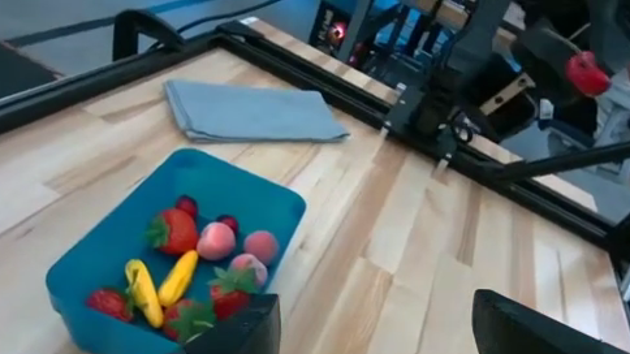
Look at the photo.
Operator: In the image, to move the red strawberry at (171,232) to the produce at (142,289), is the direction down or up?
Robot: Down
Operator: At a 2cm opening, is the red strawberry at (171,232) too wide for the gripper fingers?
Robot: Yep
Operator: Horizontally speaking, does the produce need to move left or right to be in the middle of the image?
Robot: Right
